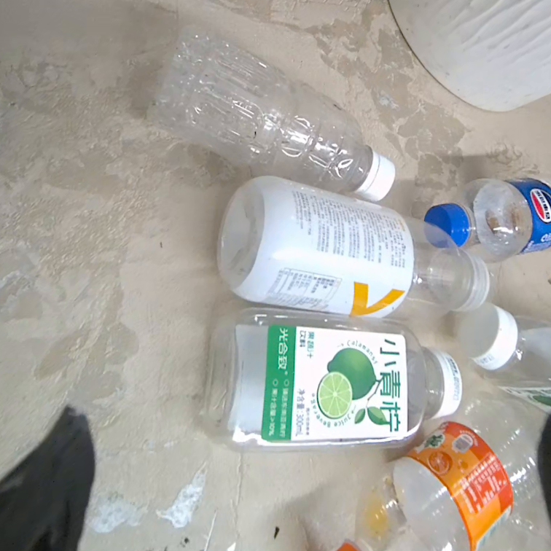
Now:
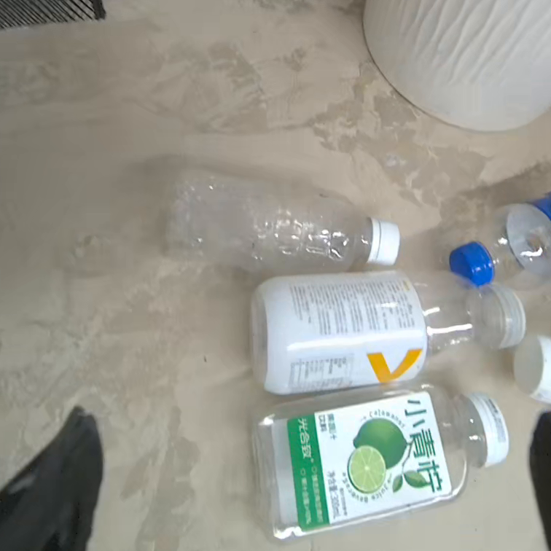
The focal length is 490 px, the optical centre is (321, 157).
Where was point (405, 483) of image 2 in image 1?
[367, 417]
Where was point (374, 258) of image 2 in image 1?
[365, 189]
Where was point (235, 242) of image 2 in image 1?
[233, 125]
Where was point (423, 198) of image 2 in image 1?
[405, 147]
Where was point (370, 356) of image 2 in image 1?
[356, 285]
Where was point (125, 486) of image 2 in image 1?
[43, 363]
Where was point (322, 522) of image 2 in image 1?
[283, 437]
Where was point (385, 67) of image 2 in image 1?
[398, 4]
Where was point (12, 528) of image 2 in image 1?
on the gripper
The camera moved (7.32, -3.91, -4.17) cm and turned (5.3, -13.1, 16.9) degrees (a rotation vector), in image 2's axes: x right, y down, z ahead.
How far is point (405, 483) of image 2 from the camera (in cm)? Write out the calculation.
Match in image 1: (367, 417)
Lens distortion: small, but non-square pixels can throw off triangulation
Estimated depth ≈ 28.6 cm
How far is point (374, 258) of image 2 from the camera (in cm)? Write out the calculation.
Match in image 1: (365, 189)
Lens distortion: small, but non-square pixels can throw off triangulation
Estimated depth ≈ 35.0 cm
